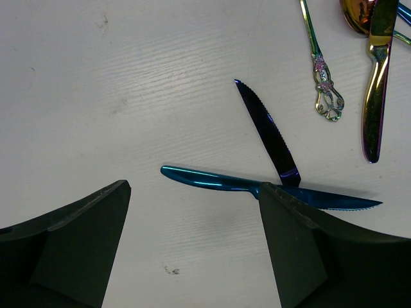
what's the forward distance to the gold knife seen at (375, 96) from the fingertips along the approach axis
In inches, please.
4.3in
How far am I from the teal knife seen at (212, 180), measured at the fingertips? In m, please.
0.109m
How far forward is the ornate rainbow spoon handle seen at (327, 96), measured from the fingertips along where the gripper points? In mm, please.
115mm
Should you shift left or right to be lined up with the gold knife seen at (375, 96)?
Right
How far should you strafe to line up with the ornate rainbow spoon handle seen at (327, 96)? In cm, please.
12.3cm right
